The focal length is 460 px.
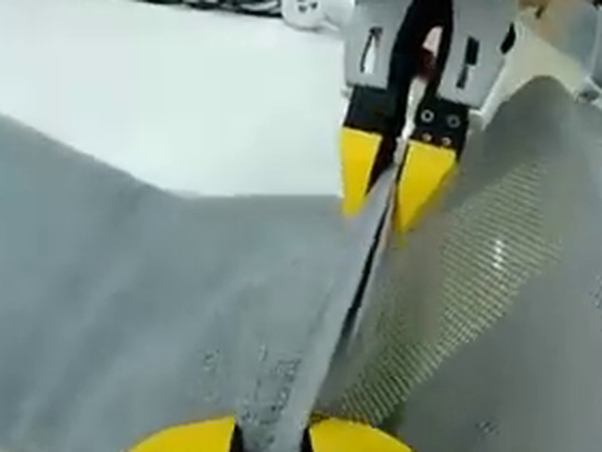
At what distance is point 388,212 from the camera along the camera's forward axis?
0.193 metres

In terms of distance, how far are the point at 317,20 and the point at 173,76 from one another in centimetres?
24.3

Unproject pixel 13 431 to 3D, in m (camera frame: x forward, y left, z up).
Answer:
(0.176, 0.140, -0.102)

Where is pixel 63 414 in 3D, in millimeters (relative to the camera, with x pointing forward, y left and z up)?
(188, 115, -93)

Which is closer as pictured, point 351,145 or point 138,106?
point 351,145

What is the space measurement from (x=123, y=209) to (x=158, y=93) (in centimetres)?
16.2

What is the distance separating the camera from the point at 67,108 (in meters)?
0.351

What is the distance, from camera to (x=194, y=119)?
38.5 centimetres

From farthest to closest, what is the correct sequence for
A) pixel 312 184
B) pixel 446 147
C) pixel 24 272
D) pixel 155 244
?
pixel 312 184 → pixel 155 244 → pixel 24 272 → pixel 446 147

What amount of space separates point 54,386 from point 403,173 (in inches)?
7.85

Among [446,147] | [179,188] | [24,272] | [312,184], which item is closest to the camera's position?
[446,147]

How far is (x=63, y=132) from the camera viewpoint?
0.331 meters

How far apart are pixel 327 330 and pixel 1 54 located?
1.513ft

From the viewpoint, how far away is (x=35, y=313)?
21.9 cm

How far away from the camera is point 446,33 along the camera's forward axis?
21.4cm

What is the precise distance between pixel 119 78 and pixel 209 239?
22.5 centimetres

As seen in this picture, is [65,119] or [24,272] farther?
[65,119]

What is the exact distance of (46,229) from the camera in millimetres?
255

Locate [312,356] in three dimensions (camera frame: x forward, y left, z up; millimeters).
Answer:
(122, -3, -36)

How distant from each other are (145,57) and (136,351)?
1.103 feet

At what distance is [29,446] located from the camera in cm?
17.4

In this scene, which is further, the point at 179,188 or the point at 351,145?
the point at 179,188

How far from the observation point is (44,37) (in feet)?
1.387
